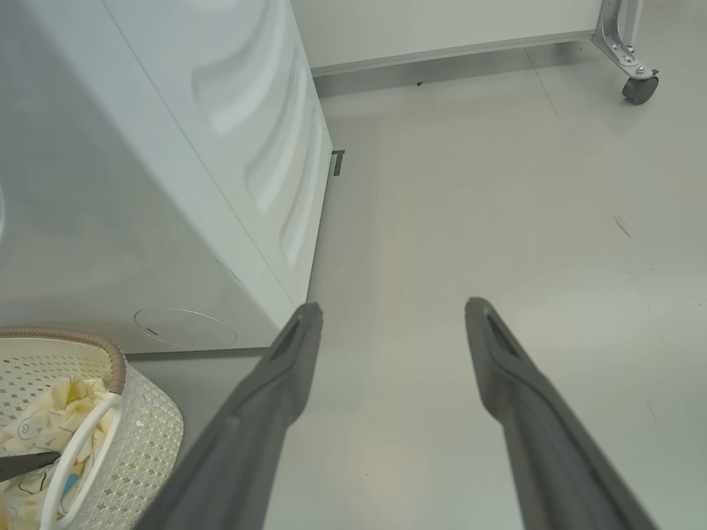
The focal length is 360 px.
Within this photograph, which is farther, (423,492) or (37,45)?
(423,492)

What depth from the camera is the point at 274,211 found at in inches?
16.77

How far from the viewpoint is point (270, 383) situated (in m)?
0.08

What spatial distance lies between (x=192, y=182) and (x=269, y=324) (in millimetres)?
183

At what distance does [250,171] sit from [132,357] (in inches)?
13.05

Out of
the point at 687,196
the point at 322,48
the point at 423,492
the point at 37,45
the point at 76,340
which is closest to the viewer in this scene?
the point at 37,45

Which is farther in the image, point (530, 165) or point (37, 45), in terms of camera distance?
point (530, 165)

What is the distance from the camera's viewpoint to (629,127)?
60.3 centimetres

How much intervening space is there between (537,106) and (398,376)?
0.61 meters

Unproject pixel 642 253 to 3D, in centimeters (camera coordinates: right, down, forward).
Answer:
(39.0, -1.5, 45.3)

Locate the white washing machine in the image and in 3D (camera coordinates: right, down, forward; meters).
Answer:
(144, 185), at (-0.136, -0.052, 0.256)

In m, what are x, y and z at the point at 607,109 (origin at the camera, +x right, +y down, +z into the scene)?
(0.485, -0.299, 0.647)

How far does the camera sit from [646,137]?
1.902 feet

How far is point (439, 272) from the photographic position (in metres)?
0.51

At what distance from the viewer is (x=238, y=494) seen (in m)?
0.06

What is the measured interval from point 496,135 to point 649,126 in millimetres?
269

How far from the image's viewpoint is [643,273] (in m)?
0.43

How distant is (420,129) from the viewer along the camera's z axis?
726 millimetres
